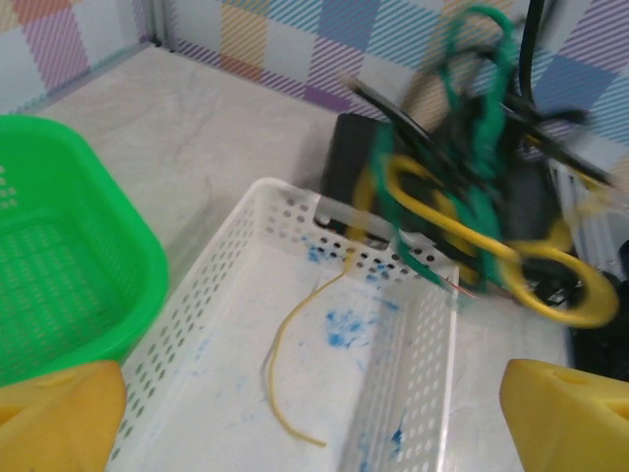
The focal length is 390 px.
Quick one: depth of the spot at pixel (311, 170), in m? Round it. 0.53
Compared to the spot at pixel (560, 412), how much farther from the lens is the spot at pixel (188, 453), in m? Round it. 0.22
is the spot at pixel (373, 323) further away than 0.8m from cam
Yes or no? No
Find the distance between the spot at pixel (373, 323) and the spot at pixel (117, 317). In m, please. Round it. 0.24
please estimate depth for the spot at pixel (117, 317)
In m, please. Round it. 0.35
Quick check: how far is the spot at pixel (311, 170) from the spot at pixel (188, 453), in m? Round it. 0.36
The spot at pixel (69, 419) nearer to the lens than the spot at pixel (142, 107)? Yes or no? Yes
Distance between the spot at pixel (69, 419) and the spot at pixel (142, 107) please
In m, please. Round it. 0.56
